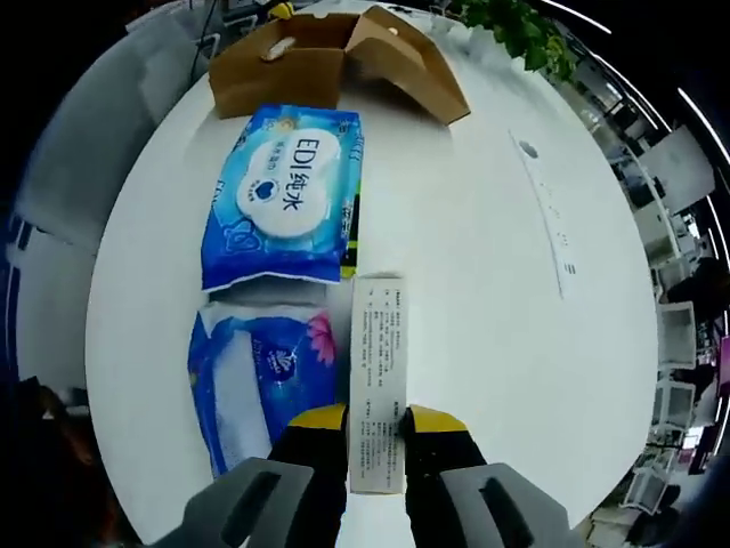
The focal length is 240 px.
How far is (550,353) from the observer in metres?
0.208

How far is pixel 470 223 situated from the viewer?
220 mm

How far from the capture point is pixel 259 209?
0.483 feet

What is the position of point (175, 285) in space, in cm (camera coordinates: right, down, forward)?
(-17.1, -0.6, 15.2)

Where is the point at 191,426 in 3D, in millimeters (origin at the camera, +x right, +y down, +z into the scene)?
(-150, 108, 129)

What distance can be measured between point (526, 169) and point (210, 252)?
39.2 cm

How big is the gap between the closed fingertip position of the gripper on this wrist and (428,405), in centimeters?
6.4

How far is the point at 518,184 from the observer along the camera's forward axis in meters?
0.257

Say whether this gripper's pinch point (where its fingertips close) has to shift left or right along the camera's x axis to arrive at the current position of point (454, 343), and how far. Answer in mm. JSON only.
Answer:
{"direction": "right", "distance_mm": 53}

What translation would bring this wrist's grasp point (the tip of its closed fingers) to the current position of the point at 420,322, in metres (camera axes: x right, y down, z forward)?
(0.023, -0.032, 0.059)

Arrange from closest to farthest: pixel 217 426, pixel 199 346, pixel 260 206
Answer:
pixel 217 426, pixel 199 346, pixel 260 206

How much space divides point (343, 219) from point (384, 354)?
9.1 centimetres

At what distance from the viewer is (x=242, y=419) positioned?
0.305 feet

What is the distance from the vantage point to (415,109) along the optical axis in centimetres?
25.4

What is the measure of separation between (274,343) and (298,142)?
6.28 inches

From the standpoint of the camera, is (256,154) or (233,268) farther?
(256,154)

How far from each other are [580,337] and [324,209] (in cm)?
32.4

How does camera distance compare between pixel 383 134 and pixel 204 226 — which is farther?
pixel 383 134

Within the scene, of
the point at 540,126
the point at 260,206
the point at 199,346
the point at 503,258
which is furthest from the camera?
the point at 540,126

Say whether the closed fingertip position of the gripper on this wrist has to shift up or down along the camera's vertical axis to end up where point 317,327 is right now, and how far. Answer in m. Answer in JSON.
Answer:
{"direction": "up", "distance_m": 0.036}

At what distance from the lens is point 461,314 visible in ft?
0.641

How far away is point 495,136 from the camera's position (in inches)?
10.90

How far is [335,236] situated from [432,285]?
9.1 cm

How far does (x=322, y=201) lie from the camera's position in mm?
156

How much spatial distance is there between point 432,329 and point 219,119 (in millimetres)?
349

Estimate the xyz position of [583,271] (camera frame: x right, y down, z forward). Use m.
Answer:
(0.297, -0.031, 0.252)

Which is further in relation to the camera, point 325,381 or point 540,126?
point 540,126
